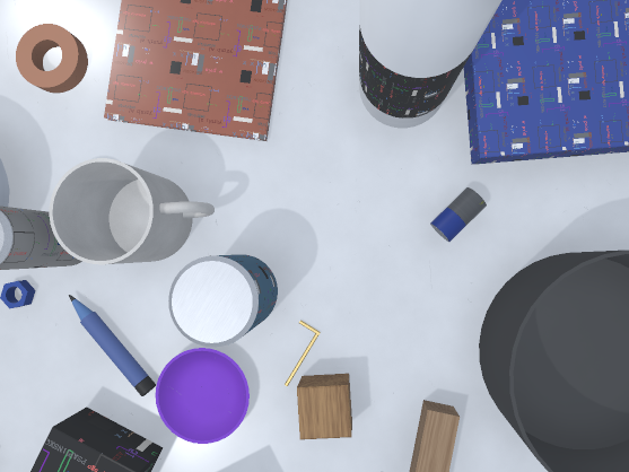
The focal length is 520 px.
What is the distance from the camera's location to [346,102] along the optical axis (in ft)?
1.737

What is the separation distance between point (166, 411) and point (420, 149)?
0.362m

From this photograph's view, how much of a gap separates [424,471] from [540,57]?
1.304ft

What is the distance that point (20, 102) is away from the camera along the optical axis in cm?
55.8

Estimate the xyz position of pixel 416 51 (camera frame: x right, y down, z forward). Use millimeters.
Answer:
(63, -114, 323)

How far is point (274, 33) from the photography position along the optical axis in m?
0.527

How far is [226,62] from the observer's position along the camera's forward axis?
0.530 metres

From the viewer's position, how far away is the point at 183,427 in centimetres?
52.2

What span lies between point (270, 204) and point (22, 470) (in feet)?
1.227

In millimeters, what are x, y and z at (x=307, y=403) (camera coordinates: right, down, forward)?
(-6, 153, 478)

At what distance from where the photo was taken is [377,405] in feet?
1.704

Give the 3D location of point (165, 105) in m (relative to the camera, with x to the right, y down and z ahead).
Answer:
(-0.150, -0.132, 0.535)

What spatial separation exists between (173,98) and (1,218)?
19.9 cm

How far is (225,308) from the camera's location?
423mm

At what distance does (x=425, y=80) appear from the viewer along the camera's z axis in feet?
1.232

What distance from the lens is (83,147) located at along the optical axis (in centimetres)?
55.1
